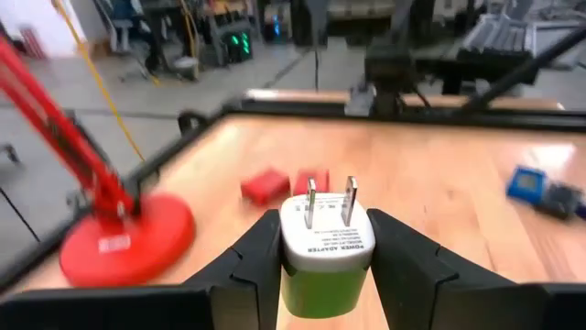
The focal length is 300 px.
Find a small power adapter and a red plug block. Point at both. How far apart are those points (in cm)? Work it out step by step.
Small power adapter: pixel (326, 227), depth ≈ 9.2 cm
Red plug block: pixel (267, 186), depth ≈ 40.0 cm
Offset in the image plane ≈ 4.7 cm
Depth offset = 40.0 − 9.2 = 30.8 cm
Distance = √(offset in the image plane² + depth offset²) = √(4.7² + 30.8²) = 31.2 cm
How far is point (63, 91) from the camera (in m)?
4.070
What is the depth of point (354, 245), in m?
0.086
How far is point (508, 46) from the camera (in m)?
0.664
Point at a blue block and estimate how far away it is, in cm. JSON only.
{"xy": [526, 188], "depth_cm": 37.3}
